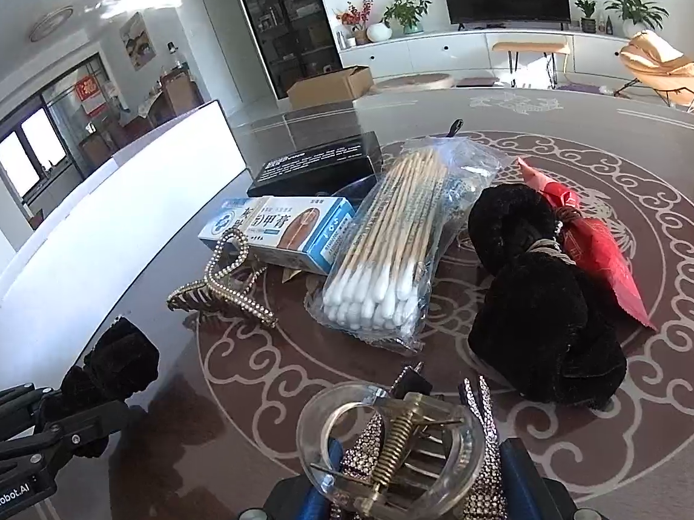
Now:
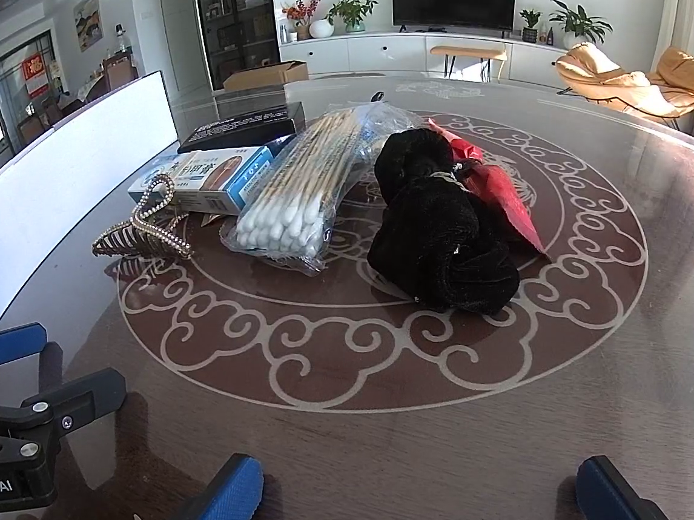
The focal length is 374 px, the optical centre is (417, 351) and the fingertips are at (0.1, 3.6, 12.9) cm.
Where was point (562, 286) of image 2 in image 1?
[666, 363]
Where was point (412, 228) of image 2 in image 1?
[519, 326]
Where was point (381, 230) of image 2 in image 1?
[482, 311]
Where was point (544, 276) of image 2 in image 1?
[648, 352]
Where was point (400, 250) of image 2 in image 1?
[508, 353]
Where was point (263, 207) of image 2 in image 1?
[349, 278]
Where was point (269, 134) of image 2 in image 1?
[344, 174]
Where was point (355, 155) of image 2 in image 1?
[444, 211]
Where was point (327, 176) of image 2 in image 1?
[416, 240]
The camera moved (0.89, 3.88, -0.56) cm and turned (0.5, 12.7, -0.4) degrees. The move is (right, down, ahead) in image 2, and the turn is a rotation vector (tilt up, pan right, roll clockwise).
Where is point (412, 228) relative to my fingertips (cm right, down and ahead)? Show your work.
In image 1: (519, 326)
Lens distortion: small
Without the rotation = (519, 326) rotated by (-0.5, -12.7, 0.4) degrees = (434, 330)
Shift in y = 330 - 228 = 102 px
Pixels from centre = 330 - 351 = -21 px
Depth = (focal length * move down - pixels from centre * move ahead) / shift = (374 * 3.88 - (-21) * (-0.56)) / 102 = (1451.12 - 11.76) / 102 = 1439.36 / 102 = 14.1 cm
Right of the camera ~ -0.2 cm
Down from the camera ~ -4.8 cm
From the fingertips = (right, down, depth) - fingertips = (-0.2, -4.8, 14.1) - (0.1, 3.6, 12.9) = (-0.3, -8.4, 1.2) cm
Between the fingers? no
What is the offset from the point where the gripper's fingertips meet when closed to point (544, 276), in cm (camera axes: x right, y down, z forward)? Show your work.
In image 1: (648, 352)
Lens distortion: noticeable, but triangulation still works here
Without the rotation = (648, 352) rotated by (-0.5, -12.7, 0.4) degrees = (546, 356)
Shift in y = 356 - 276 = 80 px
Pixels from centre = 356 - 351 = 5 px
Depth = (focal length * move down - pixels from centre * move ahead) / shift = (374 * 3.88 - 5 * (-0.56)) / 80 = (1451.12 - (-2.8)) / 80 = 1453.92 / 80 = 18.2 cm
Right of the camera ~ 6.5 cm
Down from the camera ~ -3.8 cm
From the fingertips = (right, down, depth) - fingertips = (6.5, -3.8, 18.2) - (0.1, 3.6, 12.9) = (6.4, -7.4, 5.3) cm
Between the fingers? no
